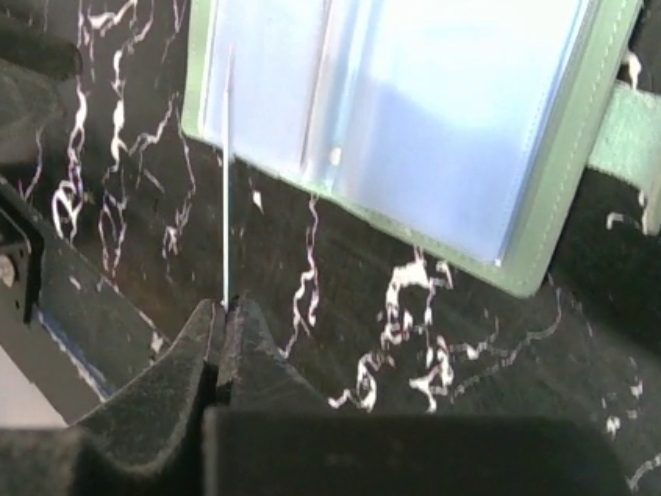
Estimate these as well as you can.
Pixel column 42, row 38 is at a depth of 0.240 m.
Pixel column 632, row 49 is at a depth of 0.176 m.
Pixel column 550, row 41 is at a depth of 0.176 m.
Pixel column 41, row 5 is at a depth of 0.342 m.
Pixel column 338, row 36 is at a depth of 0.216 m.
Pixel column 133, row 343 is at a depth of 0.353 m.
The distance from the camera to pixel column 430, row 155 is 0.206 m.
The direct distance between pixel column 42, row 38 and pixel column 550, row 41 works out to 0.176 m.
